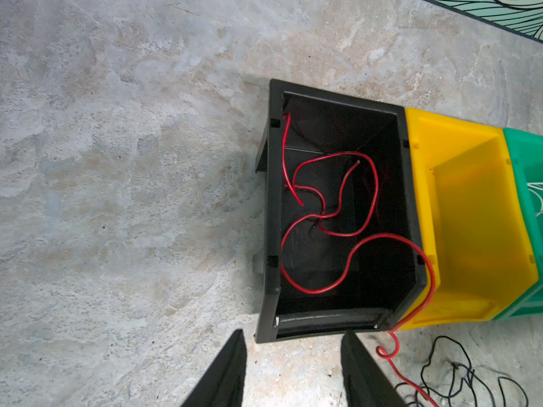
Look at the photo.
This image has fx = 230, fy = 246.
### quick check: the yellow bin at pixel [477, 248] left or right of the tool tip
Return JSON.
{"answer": "right"}

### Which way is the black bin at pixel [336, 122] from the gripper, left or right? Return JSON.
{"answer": "right"}

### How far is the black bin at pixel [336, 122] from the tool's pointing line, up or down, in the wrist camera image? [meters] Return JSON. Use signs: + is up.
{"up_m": 0.061}

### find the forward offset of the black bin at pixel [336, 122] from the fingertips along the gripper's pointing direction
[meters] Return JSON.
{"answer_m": 0.153}

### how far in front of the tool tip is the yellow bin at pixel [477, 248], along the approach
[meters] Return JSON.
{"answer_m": 0.132}

